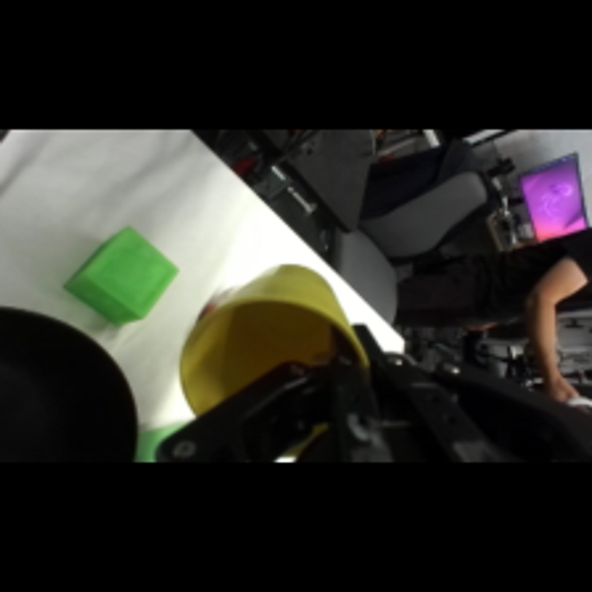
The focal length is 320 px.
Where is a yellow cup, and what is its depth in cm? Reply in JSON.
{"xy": [270, 336], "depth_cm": 19.6}
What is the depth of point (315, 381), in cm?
11.1
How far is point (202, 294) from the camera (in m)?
0.354
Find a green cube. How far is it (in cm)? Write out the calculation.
Location: (122, 276)
Endpoints: (93, 311), (154, 249)
Span in the image = √((154 - 93)² + (311 - 249)²) = 87 px
Physical span ≈ 7.4 cm
Depth = focal length × physical span / span in the image = 320 × 7.4 / 87 = 27.2 cm
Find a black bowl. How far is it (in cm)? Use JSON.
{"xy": [54, 389], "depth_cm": 23.6}
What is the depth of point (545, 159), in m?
2.029
